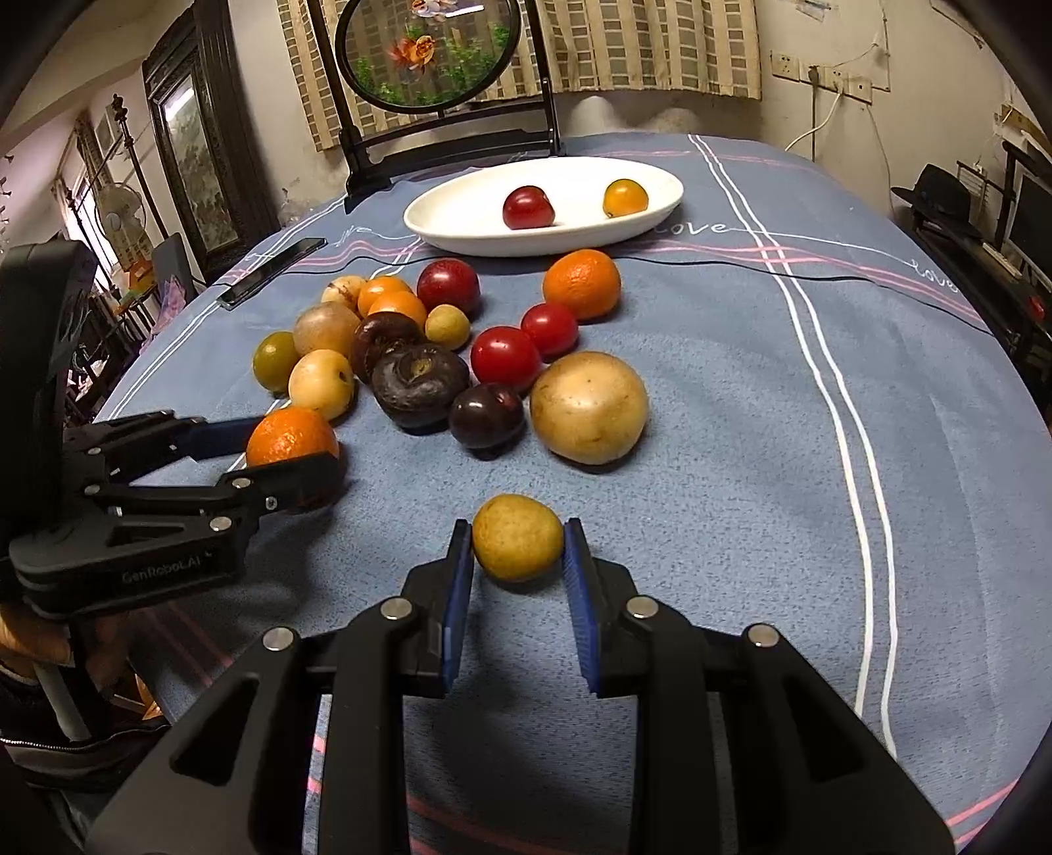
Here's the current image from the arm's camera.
If the small yellow fruit seen at x=447, y=327 and the small tan round fruit seen at x=517, y=535 swapped places, would the small yellow fruit seen at x=447, y=327 end up closer to the camera than it is now?
a: yes
b: no
a
Would a depth camera at this viewpoint give the small tan round fruit seen at x=517, y=535 a greater depth reading than the small yellow fruit seen at x=447, y=327?
a: yes
b: no
b
